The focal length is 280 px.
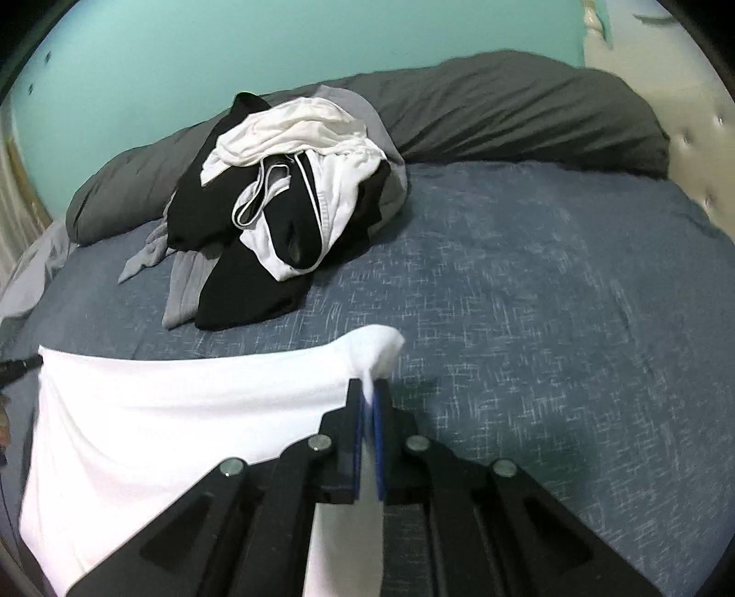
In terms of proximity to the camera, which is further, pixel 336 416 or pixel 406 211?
pixel 406 211

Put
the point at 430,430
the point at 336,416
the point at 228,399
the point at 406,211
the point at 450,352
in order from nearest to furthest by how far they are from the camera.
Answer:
the point at 336,416 < the point at 228,399 < the point at 430,430 < the point at 450,352 < the point at 406,211

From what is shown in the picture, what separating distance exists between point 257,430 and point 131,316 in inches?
12.94

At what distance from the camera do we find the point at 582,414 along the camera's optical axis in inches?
5.51

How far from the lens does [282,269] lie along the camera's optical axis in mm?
266

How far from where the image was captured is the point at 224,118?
0.399 meters

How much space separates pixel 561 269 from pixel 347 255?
22.1 centimetres

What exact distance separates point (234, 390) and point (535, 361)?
0.196 meters

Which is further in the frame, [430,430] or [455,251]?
[455,251]

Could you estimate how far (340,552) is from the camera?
93 millimetres

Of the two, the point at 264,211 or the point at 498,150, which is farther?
the point at 498,150

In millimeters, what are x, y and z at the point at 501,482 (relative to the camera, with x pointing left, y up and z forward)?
(-34, -42, 56)

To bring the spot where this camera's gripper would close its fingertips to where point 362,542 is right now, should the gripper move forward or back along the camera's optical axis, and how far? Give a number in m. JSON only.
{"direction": "back", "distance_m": 0.033}

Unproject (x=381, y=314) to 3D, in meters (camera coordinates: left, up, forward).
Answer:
(-0.012, 0.001, 0.230)

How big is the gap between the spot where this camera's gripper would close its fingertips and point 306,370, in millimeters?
35

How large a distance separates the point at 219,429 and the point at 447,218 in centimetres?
30.8

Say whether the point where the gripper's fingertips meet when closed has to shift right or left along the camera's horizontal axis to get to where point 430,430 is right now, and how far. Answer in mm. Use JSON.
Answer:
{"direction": "right", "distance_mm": 38}

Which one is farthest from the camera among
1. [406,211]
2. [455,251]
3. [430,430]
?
[406,211]

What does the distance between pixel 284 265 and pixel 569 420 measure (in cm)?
27.4

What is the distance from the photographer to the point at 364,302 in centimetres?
24.2

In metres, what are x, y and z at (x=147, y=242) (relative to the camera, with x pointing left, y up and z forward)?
(0.405, 0.136, 0.393)

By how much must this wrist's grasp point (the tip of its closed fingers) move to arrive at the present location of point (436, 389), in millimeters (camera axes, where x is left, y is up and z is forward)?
(-45, -12, 50)

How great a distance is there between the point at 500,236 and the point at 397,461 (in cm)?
27.5

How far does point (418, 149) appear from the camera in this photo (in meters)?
0.404

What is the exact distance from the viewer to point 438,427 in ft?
0.527

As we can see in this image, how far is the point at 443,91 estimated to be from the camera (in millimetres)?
356

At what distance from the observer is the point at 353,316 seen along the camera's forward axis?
0.234 m
